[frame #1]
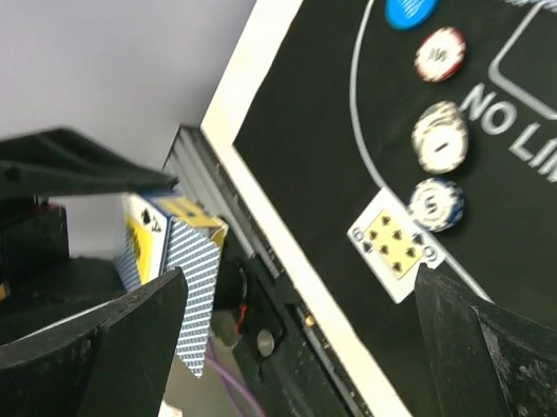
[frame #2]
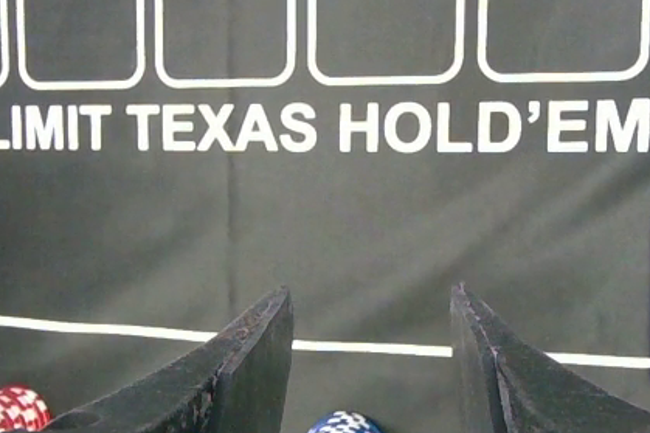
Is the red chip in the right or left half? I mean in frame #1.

right

